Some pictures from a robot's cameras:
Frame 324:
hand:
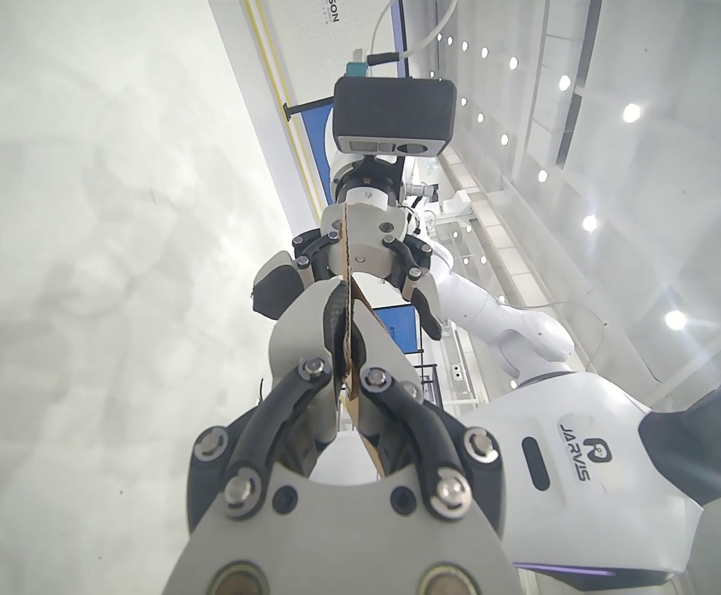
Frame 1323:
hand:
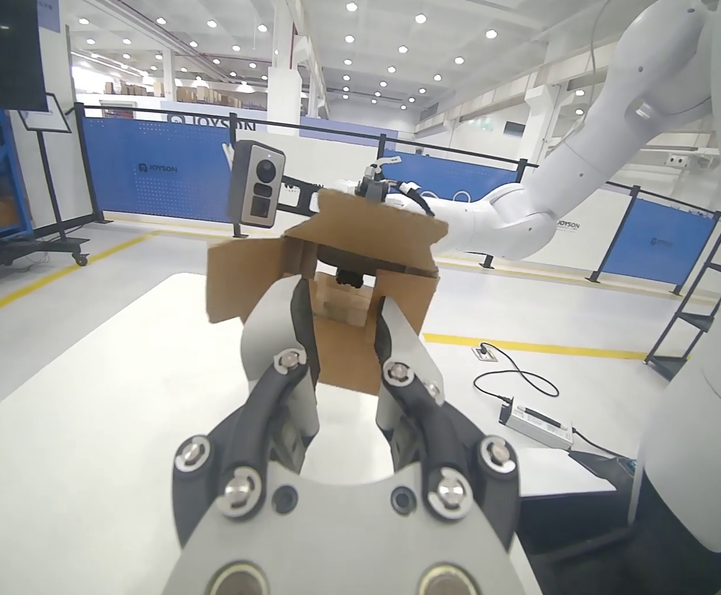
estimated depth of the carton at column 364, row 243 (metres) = 0.12
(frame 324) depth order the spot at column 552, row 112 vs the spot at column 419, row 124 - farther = spot at column 552, row 112
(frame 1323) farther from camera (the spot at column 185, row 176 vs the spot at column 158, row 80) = spot at column 158, row 80
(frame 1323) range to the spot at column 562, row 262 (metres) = 3.48
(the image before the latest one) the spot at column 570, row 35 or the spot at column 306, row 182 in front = spot at column 306, row 182
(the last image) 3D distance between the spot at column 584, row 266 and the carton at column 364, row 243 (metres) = 4.40
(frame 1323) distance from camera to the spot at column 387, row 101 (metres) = 6.31
